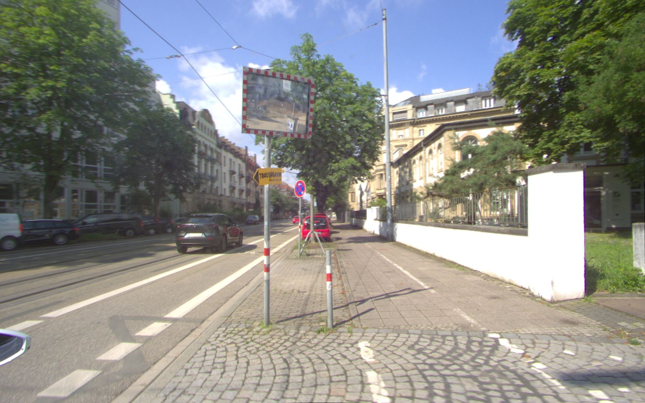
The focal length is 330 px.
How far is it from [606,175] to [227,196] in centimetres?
6739

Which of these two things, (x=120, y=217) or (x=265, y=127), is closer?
(x=265, y=127)

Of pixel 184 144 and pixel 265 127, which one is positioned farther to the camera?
pixel 184 144

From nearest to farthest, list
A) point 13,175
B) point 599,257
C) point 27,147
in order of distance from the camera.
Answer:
point 599,257 < point 27,147 < point 13,175

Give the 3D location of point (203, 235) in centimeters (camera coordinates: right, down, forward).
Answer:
(-434, 99, 1199)

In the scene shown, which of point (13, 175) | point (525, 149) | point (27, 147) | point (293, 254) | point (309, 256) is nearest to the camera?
point (309, 256)

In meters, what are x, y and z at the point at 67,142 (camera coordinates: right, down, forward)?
(-15.47, -3.81, 19.98)

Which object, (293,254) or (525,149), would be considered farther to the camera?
(525,149)

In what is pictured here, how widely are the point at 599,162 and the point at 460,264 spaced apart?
19.7 metres

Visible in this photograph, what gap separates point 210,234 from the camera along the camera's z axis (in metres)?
12.1

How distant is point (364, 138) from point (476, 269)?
20.6 m

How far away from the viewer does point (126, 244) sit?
1566cm

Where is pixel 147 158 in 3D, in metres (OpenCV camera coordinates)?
(-17.03, -4.58, 32.05)

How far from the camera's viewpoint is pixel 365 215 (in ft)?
97.9

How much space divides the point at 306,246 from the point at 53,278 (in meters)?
8.68

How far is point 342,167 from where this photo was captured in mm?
26173

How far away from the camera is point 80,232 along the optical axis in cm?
1899

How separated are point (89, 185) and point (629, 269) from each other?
131 feet

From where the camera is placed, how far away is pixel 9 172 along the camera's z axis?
26.5m

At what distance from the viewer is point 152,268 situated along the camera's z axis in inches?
341

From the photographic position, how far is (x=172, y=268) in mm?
8532

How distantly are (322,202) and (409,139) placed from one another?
89.1 feet

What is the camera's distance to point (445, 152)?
25.7 metres
